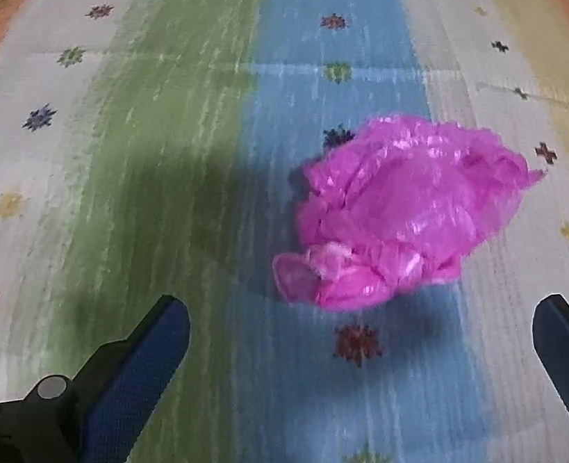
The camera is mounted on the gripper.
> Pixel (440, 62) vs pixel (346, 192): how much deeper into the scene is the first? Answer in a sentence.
In this image, pixel (440, 62) is behind pixel (346, 192) by roughly 4.4 in.
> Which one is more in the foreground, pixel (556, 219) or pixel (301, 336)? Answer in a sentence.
Weighing pixel (556, 219) against pixel (301, 336) for camera distance, the nearer is pixel (301, 336).
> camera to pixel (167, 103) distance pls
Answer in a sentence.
From the lens, pixel (167, 103) is about 9.8 in away.
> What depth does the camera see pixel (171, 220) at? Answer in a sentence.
Seen from the camera, pixel (171, 220) lies at a depth of 8.4 in.
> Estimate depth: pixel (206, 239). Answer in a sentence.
Pixel (206, 239) appears at a camera distance of 8.2 in.
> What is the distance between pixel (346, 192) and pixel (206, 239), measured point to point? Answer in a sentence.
Taking depth into account, pixel (346, 192) and pixel (206, 239) are 3.0 in apart.
